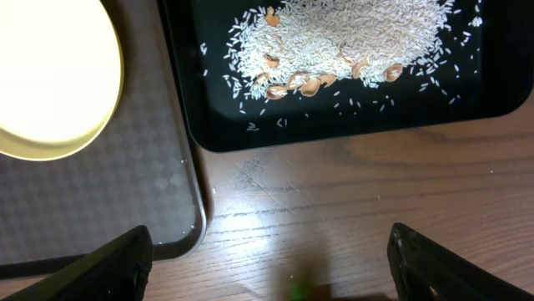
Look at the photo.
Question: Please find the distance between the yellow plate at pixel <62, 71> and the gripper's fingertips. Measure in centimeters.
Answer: 28.1 cm.

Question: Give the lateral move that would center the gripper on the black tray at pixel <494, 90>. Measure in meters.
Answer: Right: 0.205 m.

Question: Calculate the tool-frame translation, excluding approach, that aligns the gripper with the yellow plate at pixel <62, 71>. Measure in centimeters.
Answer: Left: 19.9 cm, up: 3.1 cm.

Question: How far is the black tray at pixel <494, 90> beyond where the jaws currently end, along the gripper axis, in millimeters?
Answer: 171 mm.

